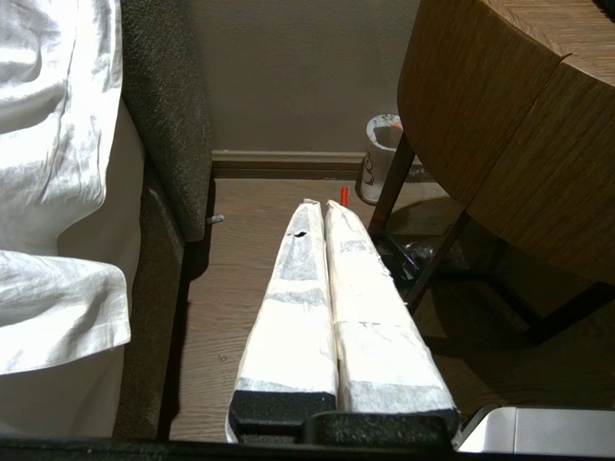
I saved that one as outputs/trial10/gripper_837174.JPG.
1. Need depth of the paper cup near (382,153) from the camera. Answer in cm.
81.4 cm
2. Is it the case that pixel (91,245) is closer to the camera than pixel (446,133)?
Yes
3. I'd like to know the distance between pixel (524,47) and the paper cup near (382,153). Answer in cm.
53.4 cm
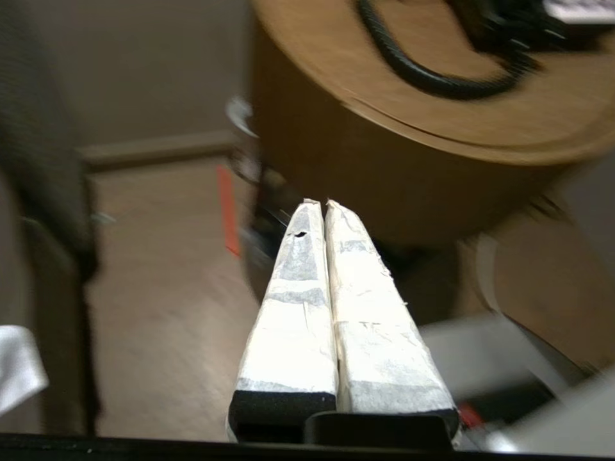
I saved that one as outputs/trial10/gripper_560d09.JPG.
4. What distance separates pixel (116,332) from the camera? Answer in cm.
82.5 cm
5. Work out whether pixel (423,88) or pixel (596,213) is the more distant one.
Pixel (596,213)
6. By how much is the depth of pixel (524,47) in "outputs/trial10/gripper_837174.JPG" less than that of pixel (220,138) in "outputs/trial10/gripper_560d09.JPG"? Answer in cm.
71.6 cm
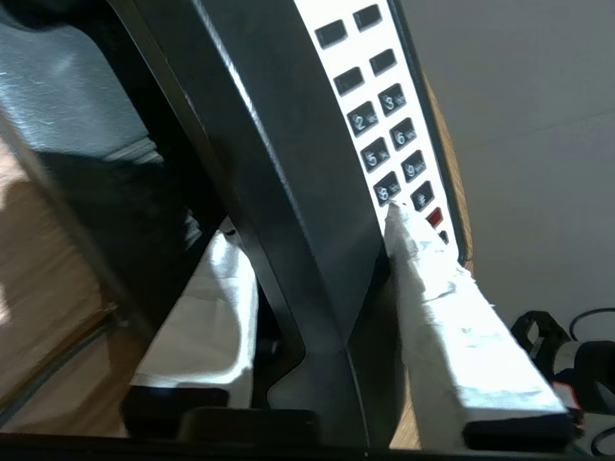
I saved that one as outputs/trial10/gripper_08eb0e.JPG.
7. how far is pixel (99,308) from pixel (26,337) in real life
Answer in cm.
2.3 cm
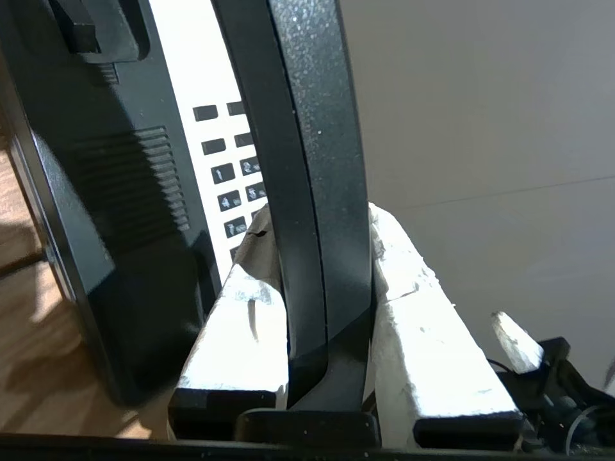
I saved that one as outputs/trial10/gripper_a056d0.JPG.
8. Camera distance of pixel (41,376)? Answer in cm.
20.1 cm
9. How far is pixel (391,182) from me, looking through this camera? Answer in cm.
85.2 cm
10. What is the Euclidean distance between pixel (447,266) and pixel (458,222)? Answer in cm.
10.5 cm
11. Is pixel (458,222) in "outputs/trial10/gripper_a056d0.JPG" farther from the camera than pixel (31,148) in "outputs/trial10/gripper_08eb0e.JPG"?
Yes
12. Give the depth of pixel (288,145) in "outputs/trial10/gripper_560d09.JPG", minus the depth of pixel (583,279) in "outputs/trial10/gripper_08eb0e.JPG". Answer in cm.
-39.4 cm
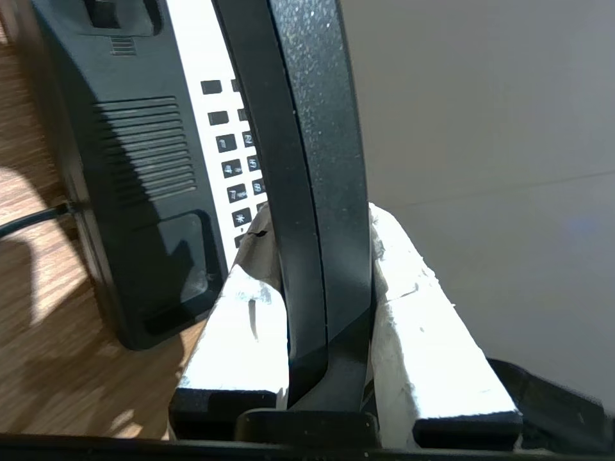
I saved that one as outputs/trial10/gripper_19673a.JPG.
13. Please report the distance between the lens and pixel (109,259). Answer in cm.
21.1 cm
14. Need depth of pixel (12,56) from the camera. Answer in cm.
21.5 cm
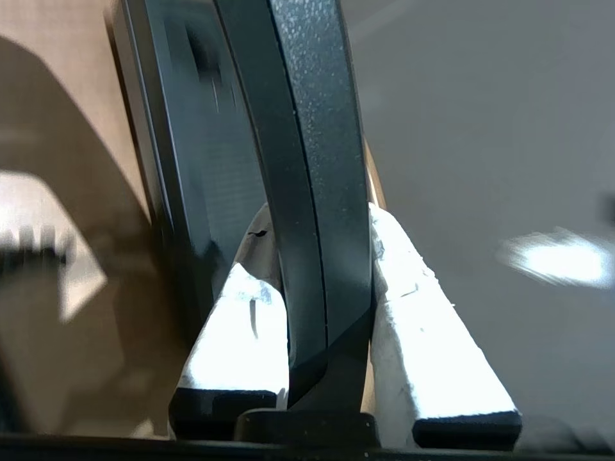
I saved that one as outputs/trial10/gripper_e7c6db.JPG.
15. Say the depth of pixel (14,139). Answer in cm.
20.4 cm
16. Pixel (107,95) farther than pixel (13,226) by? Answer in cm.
4.1 cm
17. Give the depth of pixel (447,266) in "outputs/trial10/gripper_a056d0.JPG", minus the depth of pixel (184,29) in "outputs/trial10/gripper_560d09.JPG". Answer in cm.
14.4 cm
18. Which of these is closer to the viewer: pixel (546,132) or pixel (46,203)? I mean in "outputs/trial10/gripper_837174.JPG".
Pixel (46,203)
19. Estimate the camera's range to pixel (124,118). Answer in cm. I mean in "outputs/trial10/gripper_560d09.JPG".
85.6 cm
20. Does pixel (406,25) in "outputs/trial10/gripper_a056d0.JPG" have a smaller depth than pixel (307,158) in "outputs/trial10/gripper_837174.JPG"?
Yes
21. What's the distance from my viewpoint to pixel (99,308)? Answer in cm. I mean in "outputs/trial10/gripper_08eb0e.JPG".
14.0 cm
